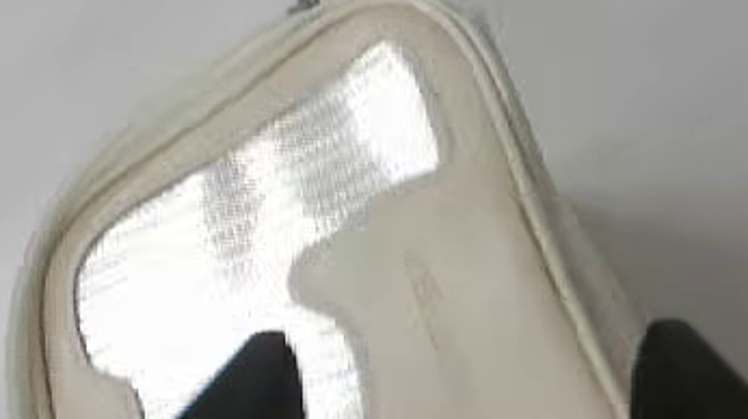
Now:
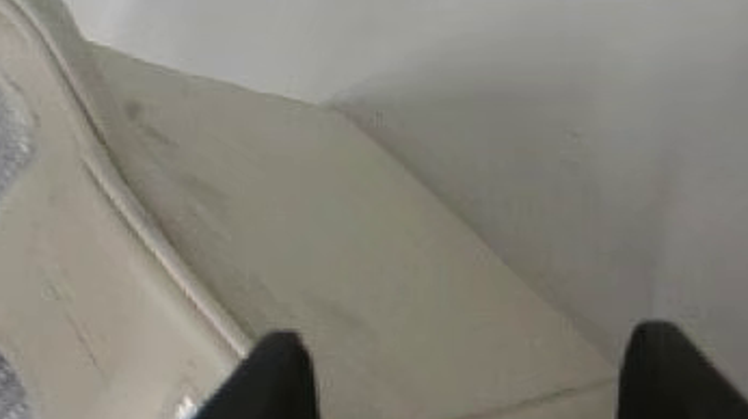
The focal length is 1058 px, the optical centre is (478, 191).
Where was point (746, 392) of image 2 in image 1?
out of view
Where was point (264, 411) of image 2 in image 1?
on the gripper
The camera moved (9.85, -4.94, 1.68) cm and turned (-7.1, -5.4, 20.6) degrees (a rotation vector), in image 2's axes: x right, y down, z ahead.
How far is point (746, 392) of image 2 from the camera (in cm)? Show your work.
Match in image 1: out of view, so can't triangulate
Depth by eye ≈ 25.5 cm
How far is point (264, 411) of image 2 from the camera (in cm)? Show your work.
Match in image 1: it moves with the camera, so can't triangulate
Depth by eye ≈ 9.7 cm
